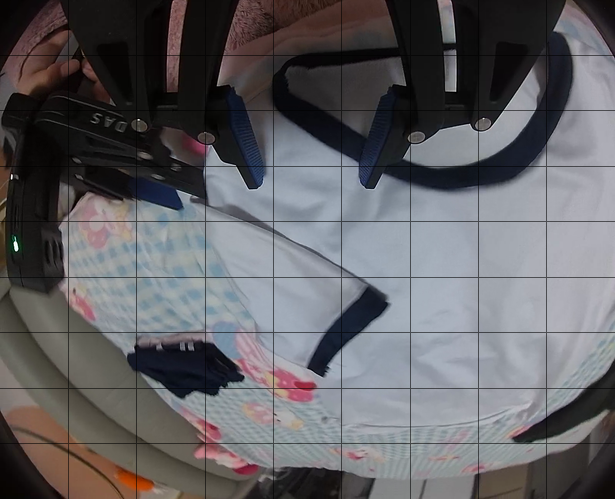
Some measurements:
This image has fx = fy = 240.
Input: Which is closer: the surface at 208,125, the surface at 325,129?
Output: surface at 208,125
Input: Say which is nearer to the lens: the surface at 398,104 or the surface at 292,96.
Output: surface at 398,104
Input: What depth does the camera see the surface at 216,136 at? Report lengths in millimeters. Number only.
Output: 75
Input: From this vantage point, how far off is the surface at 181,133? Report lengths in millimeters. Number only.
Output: 143
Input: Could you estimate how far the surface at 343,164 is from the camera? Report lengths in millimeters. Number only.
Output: 119
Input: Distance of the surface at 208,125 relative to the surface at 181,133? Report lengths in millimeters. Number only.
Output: 105
